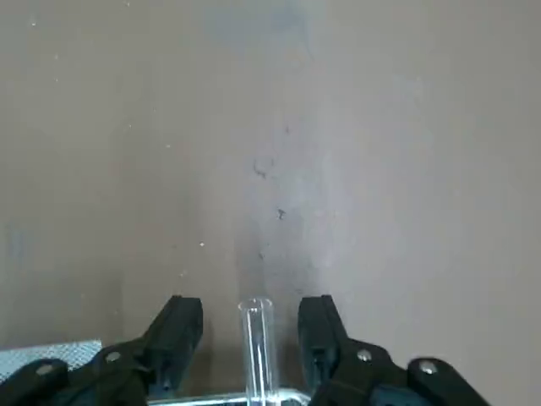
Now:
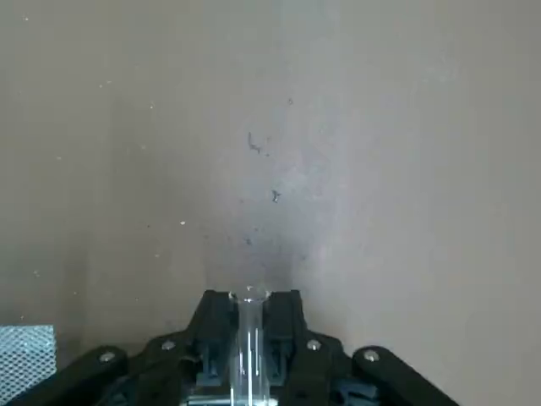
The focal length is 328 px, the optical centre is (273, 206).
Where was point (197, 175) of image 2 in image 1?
[210, 201]
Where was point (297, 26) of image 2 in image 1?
[289, 61]
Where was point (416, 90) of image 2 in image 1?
[400, 107]
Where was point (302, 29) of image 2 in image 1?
[293, 63]
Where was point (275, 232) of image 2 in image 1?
[284, 246]
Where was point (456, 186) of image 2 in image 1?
[445, 191]
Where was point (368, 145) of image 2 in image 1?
[361, 161]
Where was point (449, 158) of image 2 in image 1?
[436, 166]
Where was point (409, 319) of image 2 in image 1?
[413, 316]
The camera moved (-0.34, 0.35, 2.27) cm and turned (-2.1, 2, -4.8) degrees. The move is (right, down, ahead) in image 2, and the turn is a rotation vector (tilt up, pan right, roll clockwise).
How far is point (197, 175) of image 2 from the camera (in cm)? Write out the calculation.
In image 1: (210, 201)
Lens distortion: small
Corrected for the turn = (210, 201) rotated by (2.1, -2, 4.8) degrees = (199, 183)
Shift in y = 183 - 175 = 8 px, too small to triangulate
Depth by eye ≈ 20.0 cm
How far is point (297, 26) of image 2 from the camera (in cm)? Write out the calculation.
In image 1: (289, 61)
Lens distortion: small
Corrected for the turn = (289, 61) rotated by (2.1, -2, 4.8) degrees = (290, 48)
Shift in y = 48 - 26 = 22 px
Pixels from centre = 48 - 206 = -158 px
Depth = (focal length × move down - pixels from centre × move ahead) / shift = (328 × 0.35 - (-158) × 2.27) / 22 = (114.8 - (-358.66)) / 22 = 473.46 / 22 = 21.5 cm
